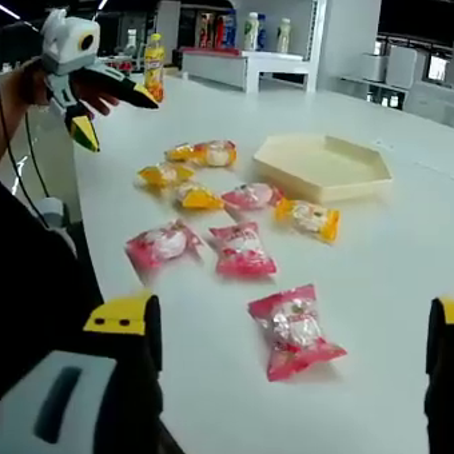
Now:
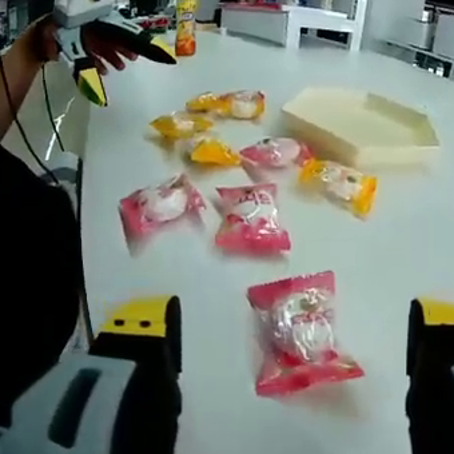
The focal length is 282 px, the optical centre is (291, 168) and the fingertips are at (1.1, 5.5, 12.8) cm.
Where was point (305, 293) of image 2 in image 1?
[293, 302]
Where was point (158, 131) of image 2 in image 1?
[145, 180]
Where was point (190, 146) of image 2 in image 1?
[179, 194]
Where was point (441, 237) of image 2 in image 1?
[397, 253]
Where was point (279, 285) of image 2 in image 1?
[272, 298]
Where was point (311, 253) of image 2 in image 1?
[292, 273]
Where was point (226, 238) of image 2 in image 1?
[225, 267]
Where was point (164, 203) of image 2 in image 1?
[169, 243]
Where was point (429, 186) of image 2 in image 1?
[386, 213]
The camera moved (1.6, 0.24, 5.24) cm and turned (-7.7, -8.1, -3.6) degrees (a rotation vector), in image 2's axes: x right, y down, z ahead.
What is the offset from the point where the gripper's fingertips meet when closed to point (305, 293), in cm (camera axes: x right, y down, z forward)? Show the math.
In image 1: (293, 302)
Lens distortion: too large to triangulate
Depth by eye: about 14.1 cm
Right of the camera: about 0.8 cm
Down from the camera: about 6.7 cm
Offset = (right, down, depth) - fingertips = (0.8, 6.7, 14.1) - (1.1, 5.5, 12.8) = (-0.3, 1.2, 1.3) cm
Between the fingers? maybe
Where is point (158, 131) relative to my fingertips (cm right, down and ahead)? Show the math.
In image 1: (145, 180)
Lens distortion: too large to triangulate
Depth by eye: about 30.4 cm
Right of the camera: about -15.6 cm
Down from the camera: about -4.3 cm
Offset = (right, down, depth) - fingertips = (-15.6, -4.3, 30.4) - (1.1, 5.5, 12.8) = (-16.7, -9.8, 17.6) cm
Between the fingers? no
